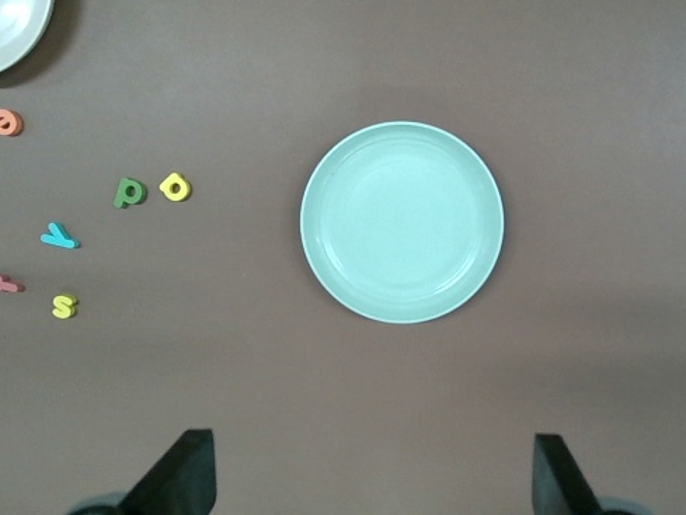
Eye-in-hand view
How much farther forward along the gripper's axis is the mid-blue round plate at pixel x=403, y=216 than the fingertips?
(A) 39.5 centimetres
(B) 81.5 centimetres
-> A
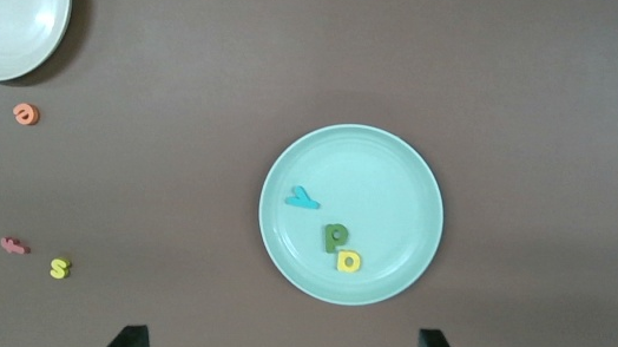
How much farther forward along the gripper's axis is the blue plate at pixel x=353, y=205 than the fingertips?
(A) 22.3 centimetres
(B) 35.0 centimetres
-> B
